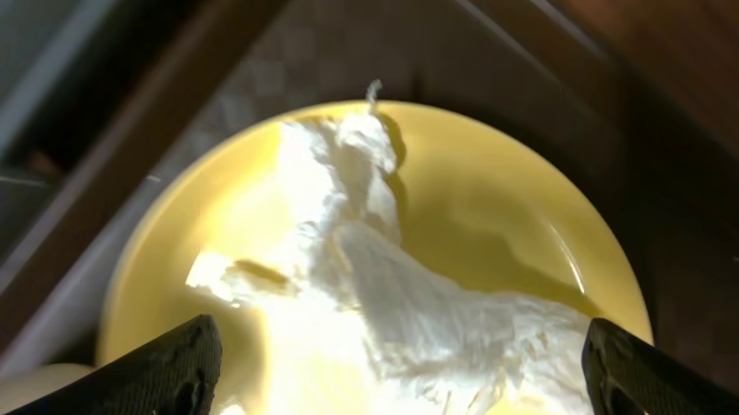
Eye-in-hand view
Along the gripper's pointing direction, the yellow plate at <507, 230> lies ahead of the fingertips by 6.0 cm.
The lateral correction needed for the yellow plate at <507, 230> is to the right.
